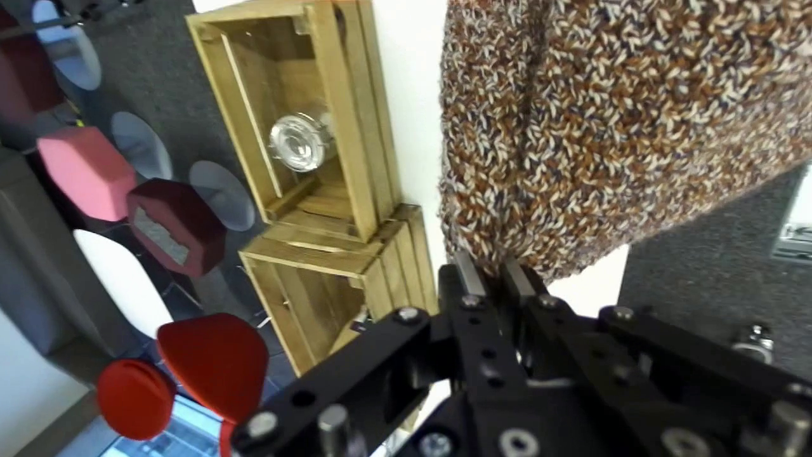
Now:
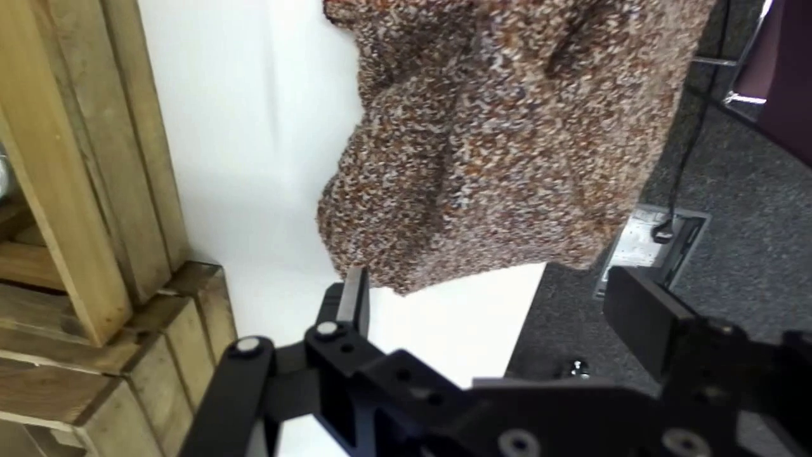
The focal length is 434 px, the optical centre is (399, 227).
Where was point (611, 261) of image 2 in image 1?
[790, 219]
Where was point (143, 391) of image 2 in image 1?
[386, 268]
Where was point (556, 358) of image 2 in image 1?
[730, 322]
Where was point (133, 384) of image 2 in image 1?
[382, 262]
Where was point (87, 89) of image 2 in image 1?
[361, 105]
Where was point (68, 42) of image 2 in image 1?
[355, 83]
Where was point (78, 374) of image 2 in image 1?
[357, 255]
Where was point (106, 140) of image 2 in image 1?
[367, 130]
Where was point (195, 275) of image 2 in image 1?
[406, 210]
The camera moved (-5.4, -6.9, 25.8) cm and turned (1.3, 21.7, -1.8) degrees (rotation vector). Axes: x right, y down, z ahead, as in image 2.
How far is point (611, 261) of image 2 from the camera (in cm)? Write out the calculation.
In image 1: (790, 219)
Lens distortion: small
With the camera's turn undone = (790, 219) rotated by (-1.3, -21.7, 1.8) degrees = (560, 237)
Parallax in x = 560 - 611 = -51 px
Pixels from centre = 560 - 399 = 161 px
Depth = (focal length · move right - pixels from centre · move ahead) / parallax = (434 · (-5.4) - 161 · 25.8) / (-51) = (-2343.6 - 4153.8) / (-51) = -6497.4 / (-51) = 127.4 cm
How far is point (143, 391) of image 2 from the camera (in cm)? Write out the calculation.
In image 1: (386, 268)
Lens distortion: small
With the camera's turn undone = (386, 268) rotated by (-1.3, -21.7, 1.8) degrees = (209, 279)
Parallax in y = 279 - 391 = -112 px
Pixels from centre = 279 - 227 = 52 px
Depth = (focal length · move down - pixels from centre · move ahead) / parallax = (434 · (-6.9) - 52 · 25.8) / (-112) = (-2994.6 - 1341.6) / (-112) = -4336.2 / (-112) = 38.7 cm
